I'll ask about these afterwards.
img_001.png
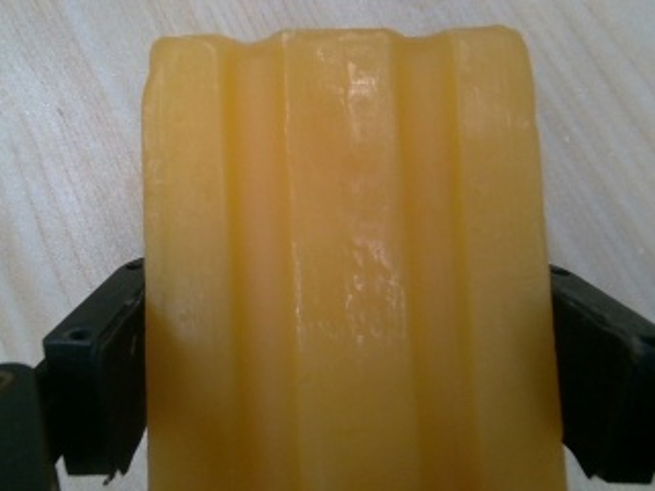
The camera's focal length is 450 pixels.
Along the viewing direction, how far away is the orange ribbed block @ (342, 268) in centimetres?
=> 7.0 centimetres
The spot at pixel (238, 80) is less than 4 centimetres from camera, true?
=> no
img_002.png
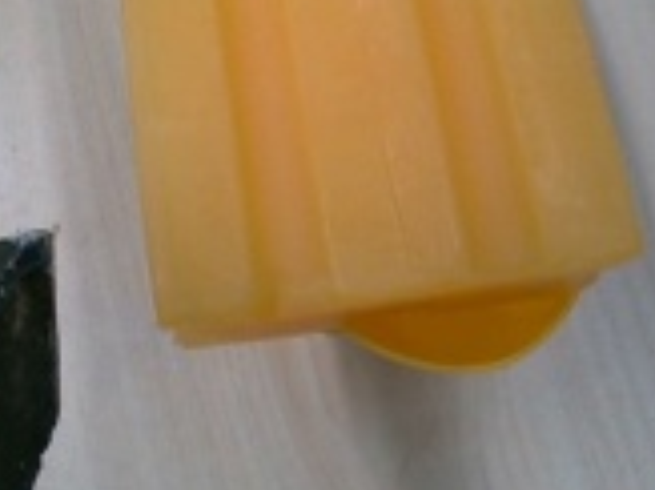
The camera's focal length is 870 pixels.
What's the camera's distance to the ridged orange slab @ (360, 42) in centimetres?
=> 13.2 centimetres
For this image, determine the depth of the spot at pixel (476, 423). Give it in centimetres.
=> 20.5 centimetres
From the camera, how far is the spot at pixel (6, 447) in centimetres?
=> 8.2 centimetres
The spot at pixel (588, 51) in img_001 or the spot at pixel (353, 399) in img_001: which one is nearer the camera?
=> the spot at pixel (353, 399) in img_001
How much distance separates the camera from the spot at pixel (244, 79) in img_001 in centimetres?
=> 8.4 centimetres
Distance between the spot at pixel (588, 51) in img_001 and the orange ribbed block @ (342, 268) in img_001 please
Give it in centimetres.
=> 9.3 centimetres
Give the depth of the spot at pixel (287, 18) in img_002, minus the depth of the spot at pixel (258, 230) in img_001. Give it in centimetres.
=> 6.3 centimetres
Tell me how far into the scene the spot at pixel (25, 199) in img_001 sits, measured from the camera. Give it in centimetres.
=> 10.2 centimetres
